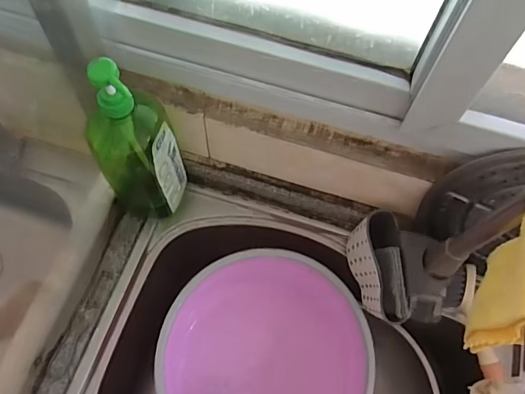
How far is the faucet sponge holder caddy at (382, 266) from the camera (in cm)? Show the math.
Edges: (380, 210), (394, 323)
Physical size ≈ 15.9 cm
Apparent size = √((394 - 380)² + (323 - 210)²) = 114 px
Focal length ≈ 440 px
Distance from the camera = focal length × physical size / apparent size = 440 × 15.9 / 114 = 61.4 cm
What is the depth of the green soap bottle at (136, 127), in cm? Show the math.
Edges: (98, 58), (164, 217)
Physical size ≈ 22.0 cm
Apparent size = √((164 - 98)² + (217 - 58)²) = 172 px
Distance from the camera = focal length × physical size / apparent size = 440 × 22.0 / 172 = 56.3 cm
